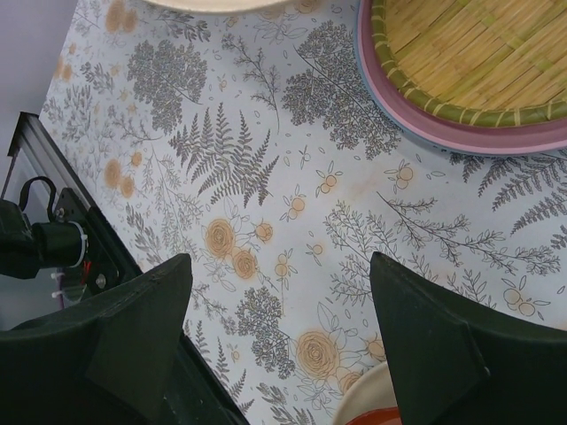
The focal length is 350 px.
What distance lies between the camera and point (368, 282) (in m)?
0.27

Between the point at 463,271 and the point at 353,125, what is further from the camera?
the point at 353,125

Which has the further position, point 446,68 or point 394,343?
point 446,68

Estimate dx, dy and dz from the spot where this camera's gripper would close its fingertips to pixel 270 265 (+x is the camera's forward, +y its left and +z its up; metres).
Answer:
(0.170, 0.011, -0.026)

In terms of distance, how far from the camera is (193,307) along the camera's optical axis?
37.5 cm

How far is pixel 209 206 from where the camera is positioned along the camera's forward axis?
0.36m

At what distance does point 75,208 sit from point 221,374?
1.113ft

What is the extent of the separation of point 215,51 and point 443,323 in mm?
364

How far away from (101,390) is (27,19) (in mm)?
672

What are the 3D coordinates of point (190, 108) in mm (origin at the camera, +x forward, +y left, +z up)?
(385, 104, 120)

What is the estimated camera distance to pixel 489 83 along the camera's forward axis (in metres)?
0.20

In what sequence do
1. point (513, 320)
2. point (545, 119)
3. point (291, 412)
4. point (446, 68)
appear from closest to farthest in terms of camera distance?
1. point (513, 320)
2. point (545, 119)
3. point (446, 68)
4. point (291, 412)

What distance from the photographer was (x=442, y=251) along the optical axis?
0.787 feet

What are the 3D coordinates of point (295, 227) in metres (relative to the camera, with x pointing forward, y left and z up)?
(0.306, -0.010, -0.010)

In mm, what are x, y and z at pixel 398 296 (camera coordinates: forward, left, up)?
(112, -37, -26)

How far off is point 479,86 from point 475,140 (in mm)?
34

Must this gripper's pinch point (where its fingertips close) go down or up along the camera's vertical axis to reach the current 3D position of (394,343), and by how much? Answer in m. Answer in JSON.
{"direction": "down", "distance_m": 0.024}

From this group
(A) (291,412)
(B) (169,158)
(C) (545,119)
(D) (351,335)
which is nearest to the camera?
(C) (545,119)

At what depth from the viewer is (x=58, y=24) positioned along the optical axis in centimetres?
55.8

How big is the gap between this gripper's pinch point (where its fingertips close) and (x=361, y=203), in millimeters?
142

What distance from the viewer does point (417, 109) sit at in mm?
221

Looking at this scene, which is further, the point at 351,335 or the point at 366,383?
the point at 351,335

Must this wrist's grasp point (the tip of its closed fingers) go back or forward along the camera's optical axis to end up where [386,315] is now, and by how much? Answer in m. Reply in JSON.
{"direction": "back", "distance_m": 0.024}

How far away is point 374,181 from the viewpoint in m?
0.27

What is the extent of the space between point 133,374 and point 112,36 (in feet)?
1.72

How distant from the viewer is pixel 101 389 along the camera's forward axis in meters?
0.08

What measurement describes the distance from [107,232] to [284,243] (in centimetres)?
28.5
